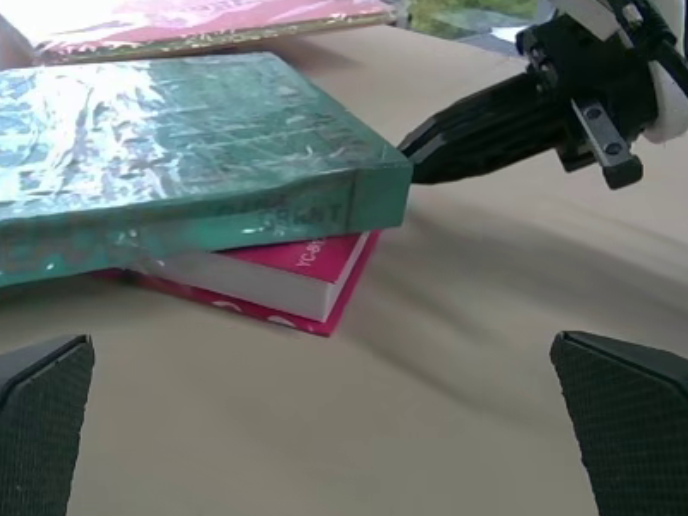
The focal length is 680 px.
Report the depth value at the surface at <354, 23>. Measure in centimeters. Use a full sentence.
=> The estimated depth of the surface at <354, 23> from the camera is 56.7cm.
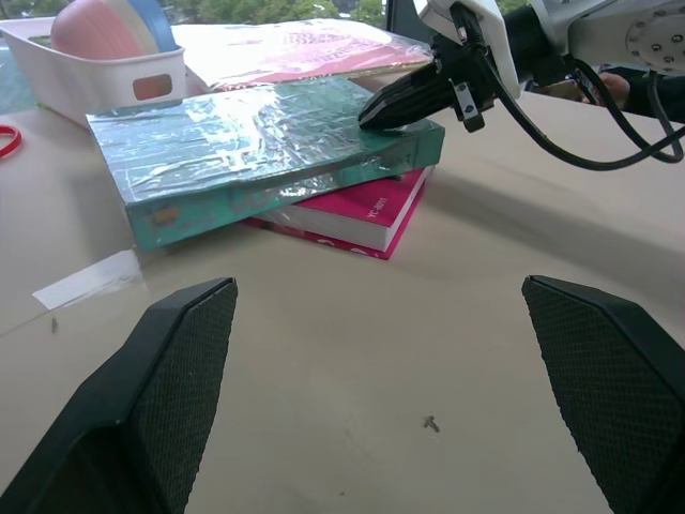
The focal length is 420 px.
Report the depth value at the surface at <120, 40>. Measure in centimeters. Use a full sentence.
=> The estimated depth of the surface at <120, 40> from the camera is 39.6cm.
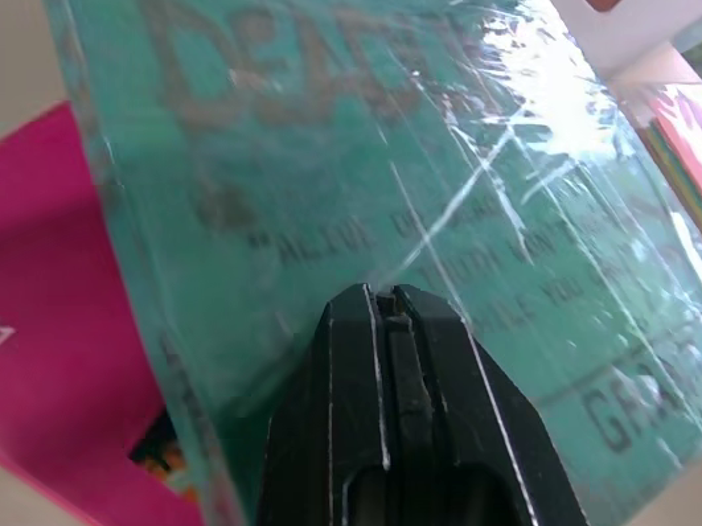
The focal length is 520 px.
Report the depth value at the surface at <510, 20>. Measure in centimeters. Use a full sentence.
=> The estimated depth of the surface at <510, 20> from the camera is 17.1cm.
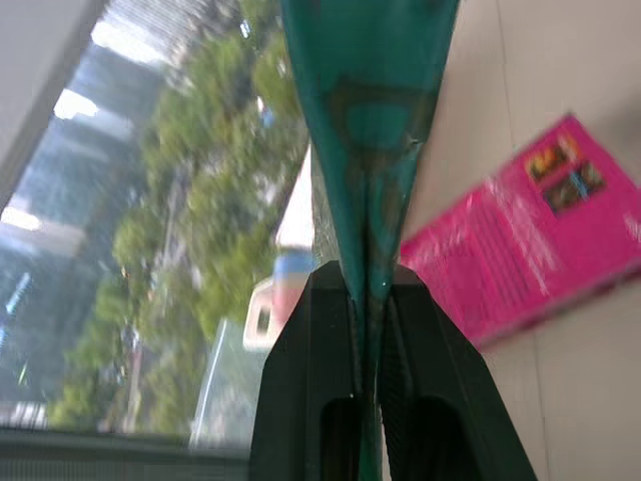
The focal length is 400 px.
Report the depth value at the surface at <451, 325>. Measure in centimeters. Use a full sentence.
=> The estimated depth of the surface at <451, 325> from the camera is 6.7cm.
